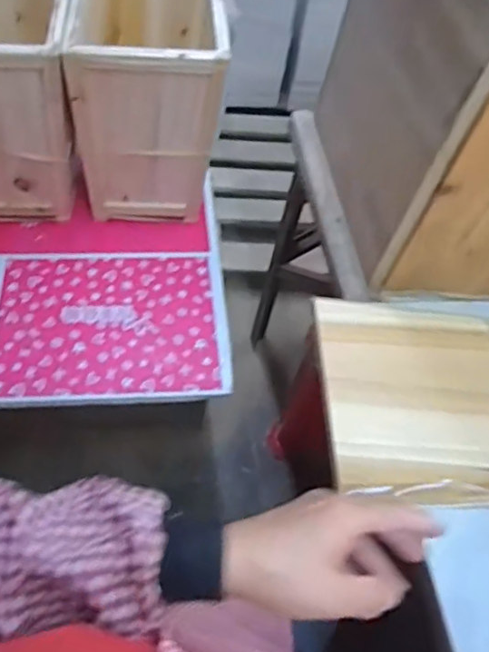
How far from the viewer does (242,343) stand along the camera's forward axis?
144.5 centimetres

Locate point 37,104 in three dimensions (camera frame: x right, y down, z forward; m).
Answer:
(-0.319, -0.340, 0.818)

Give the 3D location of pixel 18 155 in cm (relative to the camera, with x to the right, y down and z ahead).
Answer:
(-38.6, -28.9, 91.4)

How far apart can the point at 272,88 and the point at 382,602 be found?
162.5cm

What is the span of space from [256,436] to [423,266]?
777 mm

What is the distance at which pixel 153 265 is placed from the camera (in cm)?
103.7

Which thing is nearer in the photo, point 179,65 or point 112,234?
point 179,65

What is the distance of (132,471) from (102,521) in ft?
2.871

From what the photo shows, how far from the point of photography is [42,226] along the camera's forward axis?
3.472ft

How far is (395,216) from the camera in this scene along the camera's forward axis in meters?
0.643

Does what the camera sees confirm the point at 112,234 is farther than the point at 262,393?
No

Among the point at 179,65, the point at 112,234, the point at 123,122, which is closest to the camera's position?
the point at 179,65

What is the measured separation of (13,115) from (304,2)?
1.123 m

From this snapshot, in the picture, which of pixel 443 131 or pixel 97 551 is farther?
pixel 443 131

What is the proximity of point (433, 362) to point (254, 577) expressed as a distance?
368mm

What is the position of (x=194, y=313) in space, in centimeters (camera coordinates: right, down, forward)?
(-8.9, -2.5, 99.6)

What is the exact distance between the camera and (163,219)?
110.1cm

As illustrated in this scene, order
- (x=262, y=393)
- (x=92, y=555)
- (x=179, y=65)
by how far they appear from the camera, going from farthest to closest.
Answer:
(x=262, y=393) → (x=179, y=65) → (x=92, y=555)

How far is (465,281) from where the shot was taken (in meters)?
0.716

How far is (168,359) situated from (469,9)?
65.2cm

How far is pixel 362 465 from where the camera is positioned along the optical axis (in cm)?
58.1

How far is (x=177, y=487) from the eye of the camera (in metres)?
1.263

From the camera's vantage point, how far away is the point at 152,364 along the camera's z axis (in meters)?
0.935
